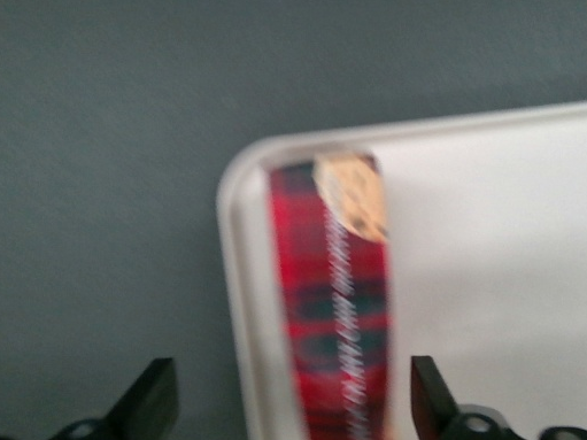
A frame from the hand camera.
> Find a plaid box and give the pixel. Answer in JSON.
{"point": [331, 306]}
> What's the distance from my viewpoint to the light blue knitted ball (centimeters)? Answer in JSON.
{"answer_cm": null}
> Find the depth of point (470, 123). (in centimeters) Answer in JSON.
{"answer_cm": 22.6}
